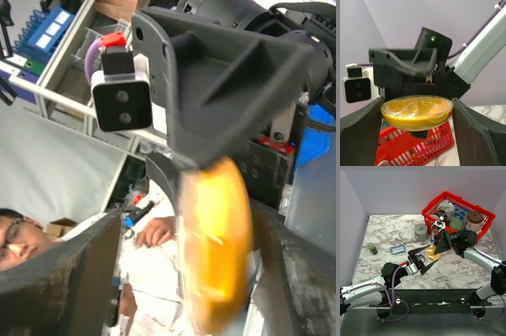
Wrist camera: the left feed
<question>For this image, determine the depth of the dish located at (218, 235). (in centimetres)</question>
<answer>9.9 cm or so.</answer>
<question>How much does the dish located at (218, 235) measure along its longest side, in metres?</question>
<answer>Somewhere around 0.053 m.</answer>
